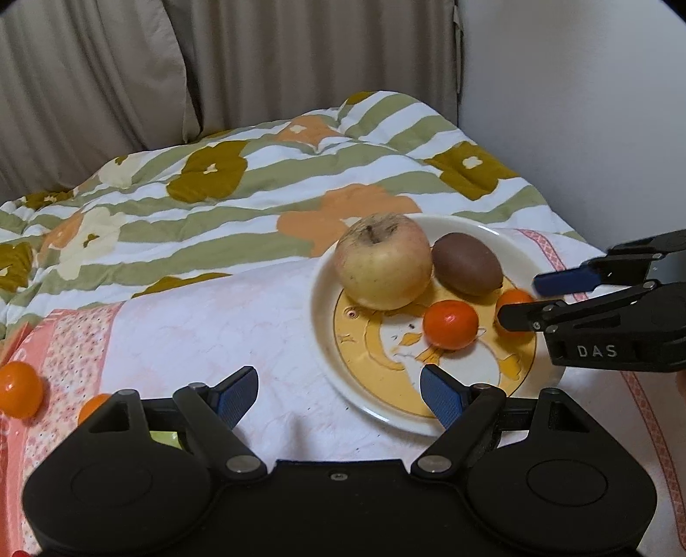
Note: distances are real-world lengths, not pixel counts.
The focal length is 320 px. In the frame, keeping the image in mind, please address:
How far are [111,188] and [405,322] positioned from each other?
1.19 meters

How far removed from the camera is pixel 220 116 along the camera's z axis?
1055 millimetres

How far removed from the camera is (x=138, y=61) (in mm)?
740

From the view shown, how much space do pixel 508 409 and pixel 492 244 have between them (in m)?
0.22

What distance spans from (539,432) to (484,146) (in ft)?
4.29

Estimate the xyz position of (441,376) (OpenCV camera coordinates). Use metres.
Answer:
(0.040, 0.040, 0.124)

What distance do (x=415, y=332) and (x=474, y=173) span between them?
62.5 cm

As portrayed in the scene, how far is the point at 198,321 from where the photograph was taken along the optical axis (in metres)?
0.27

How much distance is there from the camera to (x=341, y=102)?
1.19m

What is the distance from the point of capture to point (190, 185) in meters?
0.80

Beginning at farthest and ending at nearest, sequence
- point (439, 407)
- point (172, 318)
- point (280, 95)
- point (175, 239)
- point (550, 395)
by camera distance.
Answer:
point (280, 95), point (175, 239), point (172, 318), point (439, 407), point (550, 395)

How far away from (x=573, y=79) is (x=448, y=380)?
0.94 meters

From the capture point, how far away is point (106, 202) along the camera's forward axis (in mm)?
793

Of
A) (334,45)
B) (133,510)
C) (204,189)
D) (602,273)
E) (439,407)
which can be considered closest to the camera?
(133,510)

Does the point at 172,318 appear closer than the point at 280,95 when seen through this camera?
Yes

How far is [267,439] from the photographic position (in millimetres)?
192

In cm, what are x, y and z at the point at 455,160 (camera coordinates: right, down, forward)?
(29.4, -31.3, 77.7)

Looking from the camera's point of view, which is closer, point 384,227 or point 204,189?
point 384,227

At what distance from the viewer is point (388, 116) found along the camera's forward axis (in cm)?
91.6

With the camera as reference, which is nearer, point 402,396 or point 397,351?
point 402,396

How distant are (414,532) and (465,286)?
222mm

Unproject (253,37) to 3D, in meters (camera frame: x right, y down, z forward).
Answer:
(-0.319, -0.882, 0.900)

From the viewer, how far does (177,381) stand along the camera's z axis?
0.739ft
